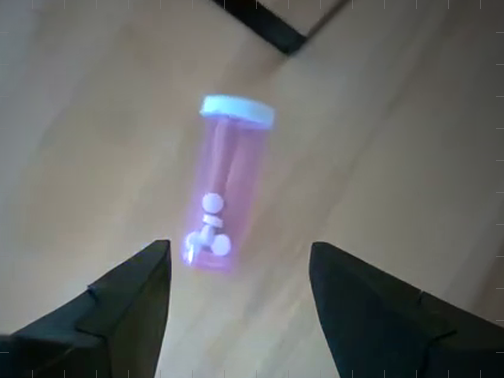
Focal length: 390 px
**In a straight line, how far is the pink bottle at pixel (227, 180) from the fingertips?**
roughly 2.6 inches

